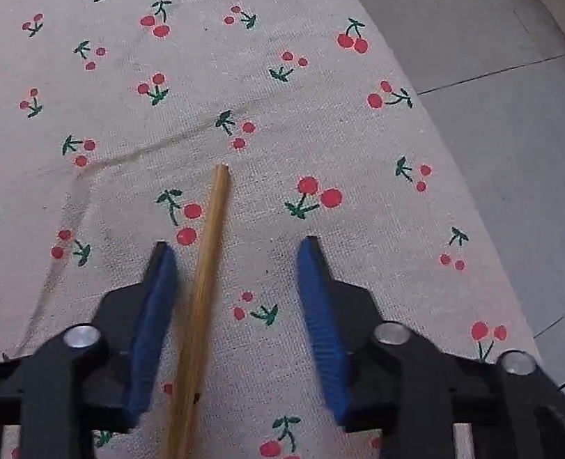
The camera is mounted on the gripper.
Estimate the true distance between the spot at pixel <311, 455> and the spot at pixel <232, 230>.
=> They're about 7.3 cm apart.
In this photo, does the spot at pixel <189, 101> lie less than 10 cm from the point the shot was taken from?
=> No
From the camera, how far is the spot at pixel <232, 230>?
=> The spot at pixel <232, 230> sits about 12.8 cm away.
